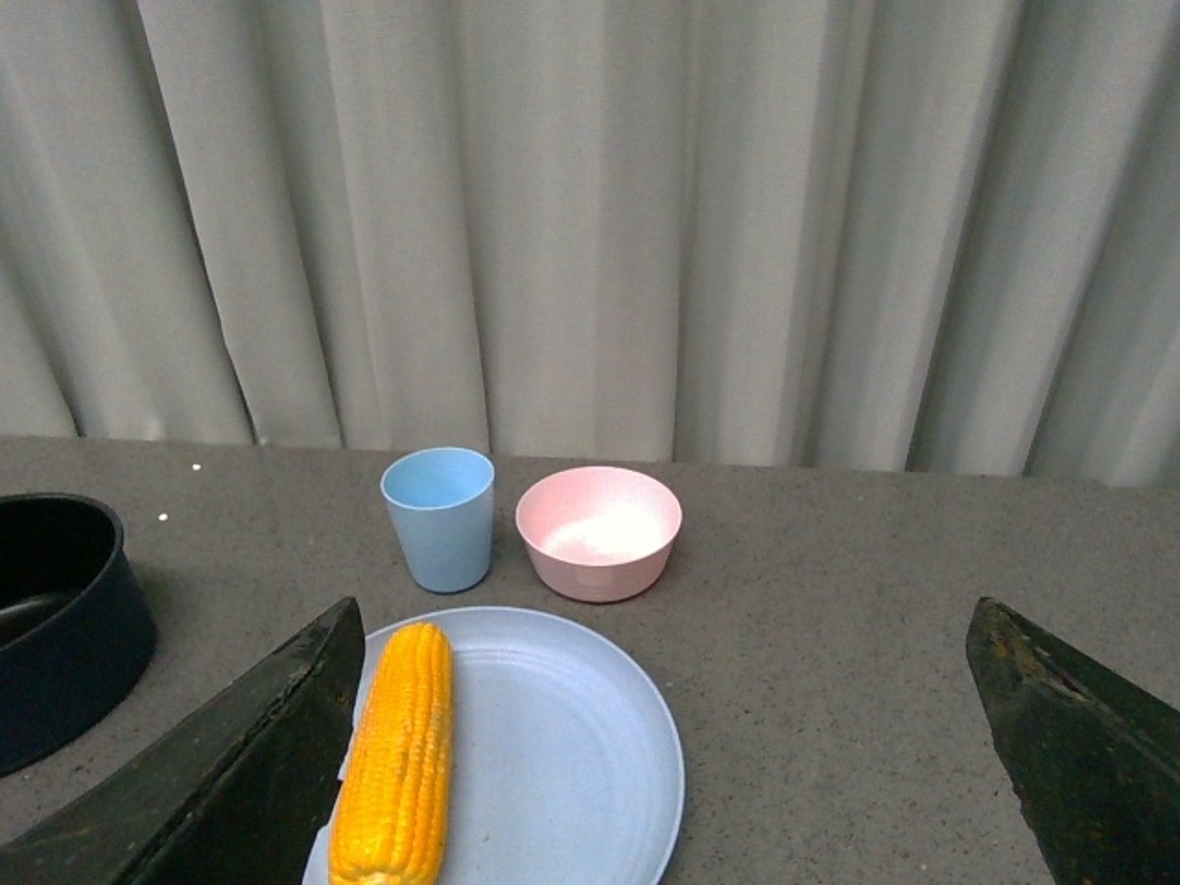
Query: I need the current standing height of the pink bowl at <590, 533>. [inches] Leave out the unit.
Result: 1.7
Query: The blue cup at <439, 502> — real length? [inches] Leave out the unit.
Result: 4.0
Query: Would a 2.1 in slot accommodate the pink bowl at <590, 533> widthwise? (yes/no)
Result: No
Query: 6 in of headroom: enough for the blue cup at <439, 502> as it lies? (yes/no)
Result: Yes
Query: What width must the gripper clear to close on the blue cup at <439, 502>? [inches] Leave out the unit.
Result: 2.6
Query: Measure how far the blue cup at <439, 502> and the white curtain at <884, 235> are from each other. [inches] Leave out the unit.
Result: 16.2
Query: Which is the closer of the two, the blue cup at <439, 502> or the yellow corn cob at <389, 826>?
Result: yellow corn cob
